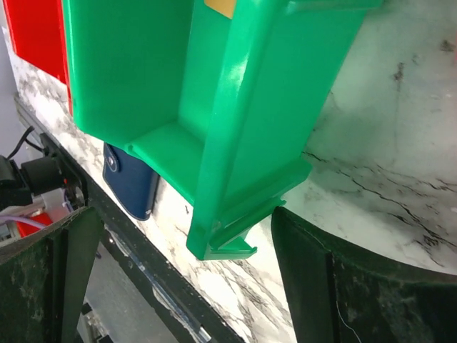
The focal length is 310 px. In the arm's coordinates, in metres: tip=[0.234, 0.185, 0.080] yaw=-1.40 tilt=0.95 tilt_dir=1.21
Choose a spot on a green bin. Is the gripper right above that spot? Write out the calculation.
Green bin: at (202, 85)
Spot straight below the gripper: (272, 172)
Gap right in the picture ≈ -0.060 m
Gap up in the picture ≈ 0.044 m
Picture right, in the arm's axes = (cos(yaw), sin(yaw)) = (cos(-1.40), sin(-1.40)) = (0.170, -0.985)
Picture up, in the arm's axes = (-sin(yaw), cos(yaw)) = (0.985, 0.170)
Move = gap right * picture right + gap up * picture up = -0.060 * (0.170, -0.985) + 0.044 * (0.985, 0.170) = (0.033, 0.067) m
New position = tip + move = (0.234, 0.185) + (0.033, 0.067) = (0.267, 0.252) m
Distance to move = sqrt(0.033^2 + 0.067^2) = 0.075 m
Lined up (within 0.02 m)? 0.075 >= 0.02, so no
